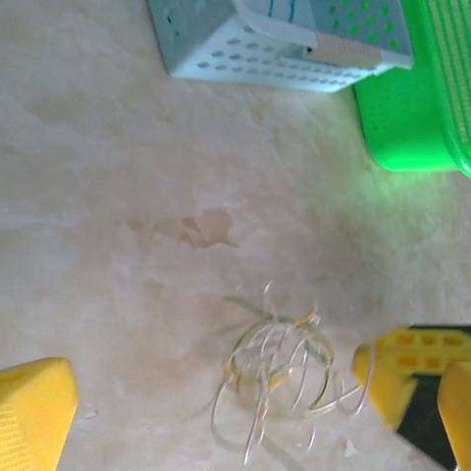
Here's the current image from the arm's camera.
Which way, up or down in the image, would the green basket located at (444, 115) have to slide to end up at the light blue basket located at (312, 44)?
[a] down [b] up
[b]
Toward which side edge of the image should the green basket located at (444, 115) be moved to line up with the gripper?
[a] right [b] left
[b]
which way should the light blue basket located at (312, 44) move sideways to be horizontally centered in the image? choose one please.
[a] right [b] left
[b]
